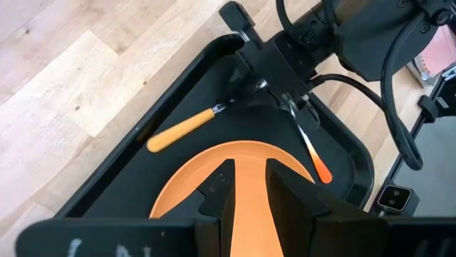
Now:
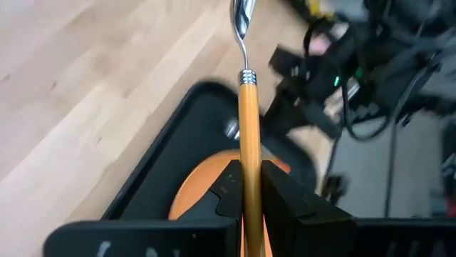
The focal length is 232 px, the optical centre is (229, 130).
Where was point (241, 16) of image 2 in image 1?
moved
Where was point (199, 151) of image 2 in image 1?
[208, 133]
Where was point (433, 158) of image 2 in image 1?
out of view
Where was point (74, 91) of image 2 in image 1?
[53, 40]
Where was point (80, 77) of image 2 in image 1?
[62, 22]
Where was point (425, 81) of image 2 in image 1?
moved
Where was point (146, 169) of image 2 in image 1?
[132, 150]
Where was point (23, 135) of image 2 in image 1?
out of view
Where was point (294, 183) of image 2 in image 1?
on the gripper
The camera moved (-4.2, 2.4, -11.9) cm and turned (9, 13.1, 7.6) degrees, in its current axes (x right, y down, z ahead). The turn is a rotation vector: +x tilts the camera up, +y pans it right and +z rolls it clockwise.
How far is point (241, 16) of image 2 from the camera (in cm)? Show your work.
In image 1: it moved, so can't triangulate
Estimated depth ~ 11.8 cm
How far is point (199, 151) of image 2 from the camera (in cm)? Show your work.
In image 1: (208, 133)
Lens distortion: small
Corrected for the turn = (208, 133) rotated by (-9, -13.1, -7.6) degrees = (155, 178)
Parallax in x = 155 - 199 = -44 px
Pixels from centre = 155 - 229 = -74 px
Depth = (focal length * move right - pixels from centre * move ahead) / parallax = (232 * (-4.2) - (-74) * (-11.9)) / (-44) = (-974.4 - 880.6) / (-44) = -1855 / (-44) = 42.2 cm
